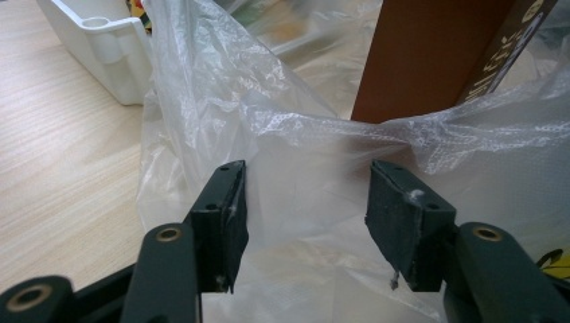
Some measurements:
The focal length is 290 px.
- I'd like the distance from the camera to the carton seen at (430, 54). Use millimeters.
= 124
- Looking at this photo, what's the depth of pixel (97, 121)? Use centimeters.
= 24.4
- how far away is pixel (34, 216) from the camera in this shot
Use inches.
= 7.2
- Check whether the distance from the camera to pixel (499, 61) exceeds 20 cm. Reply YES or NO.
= NO.
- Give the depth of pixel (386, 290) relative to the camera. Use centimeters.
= 16.4
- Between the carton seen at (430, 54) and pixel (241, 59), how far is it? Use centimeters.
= 8.7
